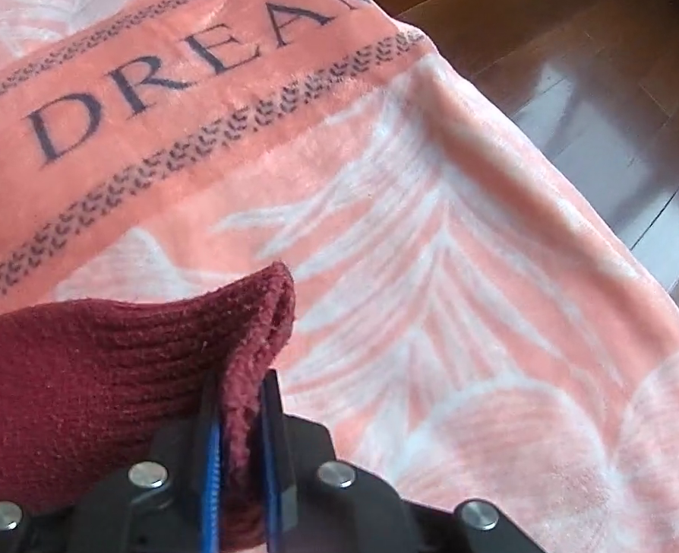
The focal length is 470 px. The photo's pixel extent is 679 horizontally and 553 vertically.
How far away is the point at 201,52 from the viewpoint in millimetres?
199

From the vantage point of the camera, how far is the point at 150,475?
2.70 inches

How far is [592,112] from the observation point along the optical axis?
2.666 ft

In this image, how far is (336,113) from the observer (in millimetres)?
187

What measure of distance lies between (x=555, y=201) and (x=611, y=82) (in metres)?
0.94

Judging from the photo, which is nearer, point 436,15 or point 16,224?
point 16,224

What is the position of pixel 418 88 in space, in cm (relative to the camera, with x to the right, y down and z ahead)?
(3.7, -8.1, 19.2)

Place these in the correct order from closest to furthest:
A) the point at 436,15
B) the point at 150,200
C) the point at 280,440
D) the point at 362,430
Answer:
the point at 280,440
the point at 362,430
the point at 150,200
the point at 436,15

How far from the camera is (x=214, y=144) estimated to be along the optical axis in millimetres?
178

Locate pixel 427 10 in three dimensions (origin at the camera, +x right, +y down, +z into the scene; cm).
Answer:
(21.5, -56.1, 87.9)

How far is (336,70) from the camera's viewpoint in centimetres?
19.7

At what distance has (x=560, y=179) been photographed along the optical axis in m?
0.18

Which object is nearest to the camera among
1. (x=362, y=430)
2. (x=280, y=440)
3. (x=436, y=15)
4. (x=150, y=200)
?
(x=280, y=440)

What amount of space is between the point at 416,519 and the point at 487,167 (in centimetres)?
14.2

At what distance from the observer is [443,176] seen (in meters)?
0.18

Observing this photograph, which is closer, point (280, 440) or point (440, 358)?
point (280, 440)

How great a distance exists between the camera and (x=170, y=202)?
0.17 meters

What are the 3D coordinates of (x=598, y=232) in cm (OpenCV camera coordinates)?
(10.7, -1.7, 16.9)

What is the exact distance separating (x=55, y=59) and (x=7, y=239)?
11.0cm

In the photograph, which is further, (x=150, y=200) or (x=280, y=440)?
(x=150, y=200)

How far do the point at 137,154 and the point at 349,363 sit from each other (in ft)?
0.39

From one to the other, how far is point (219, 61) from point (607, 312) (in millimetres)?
198
